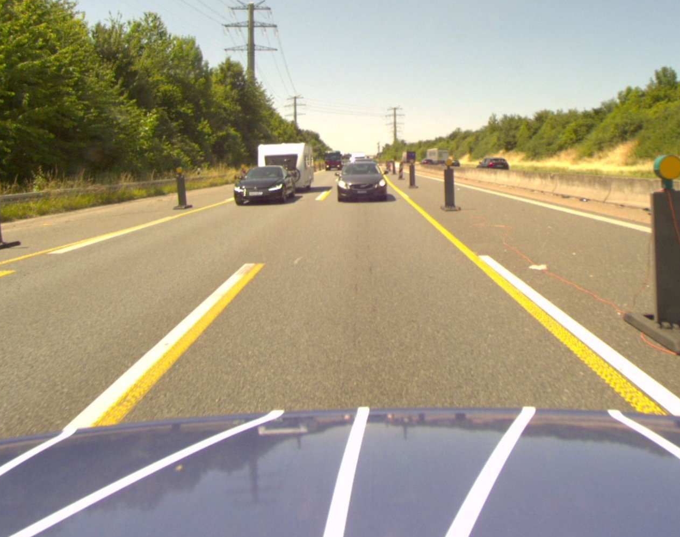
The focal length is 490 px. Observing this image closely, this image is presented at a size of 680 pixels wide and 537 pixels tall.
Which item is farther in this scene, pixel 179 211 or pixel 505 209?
pixel 179 211

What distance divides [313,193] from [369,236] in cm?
1379

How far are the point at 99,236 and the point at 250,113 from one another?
61.0m

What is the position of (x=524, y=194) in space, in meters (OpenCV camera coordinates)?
(7.45, -2.96, 19.14)

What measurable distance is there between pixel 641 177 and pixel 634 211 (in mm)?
32909

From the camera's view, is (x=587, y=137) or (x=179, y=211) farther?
(x=587, y=137)

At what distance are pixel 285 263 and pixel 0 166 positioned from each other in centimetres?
1923

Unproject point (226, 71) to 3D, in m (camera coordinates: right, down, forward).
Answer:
(-16.00, -27.58, 65.54)

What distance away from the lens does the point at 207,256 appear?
915 cm

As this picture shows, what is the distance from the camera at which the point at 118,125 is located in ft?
91.8

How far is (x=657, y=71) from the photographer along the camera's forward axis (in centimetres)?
6077

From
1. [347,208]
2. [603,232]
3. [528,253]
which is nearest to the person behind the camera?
[528,253]

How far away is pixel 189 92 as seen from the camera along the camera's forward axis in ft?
160

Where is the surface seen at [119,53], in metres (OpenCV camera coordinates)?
(-15.43, -14.93, 32.69)

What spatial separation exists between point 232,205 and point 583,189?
12.9 metres

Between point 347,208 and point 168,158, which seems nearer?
point 347,208

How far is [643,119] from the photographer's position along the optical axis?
5260cm

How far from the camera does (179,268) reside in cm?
826

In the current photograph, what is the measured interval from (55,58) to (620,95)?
76.3m

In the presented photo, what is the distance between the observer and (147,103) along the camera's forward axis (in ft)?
112

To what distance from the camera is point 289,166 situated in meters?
23.7

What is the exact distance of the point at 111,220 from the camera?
51.4ft

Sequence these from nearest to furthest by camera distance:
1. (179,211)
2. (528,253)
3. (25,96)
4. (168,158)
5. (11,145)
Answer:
(528,253) → (179,211) → (11,145) → (25,96) → (168,158)
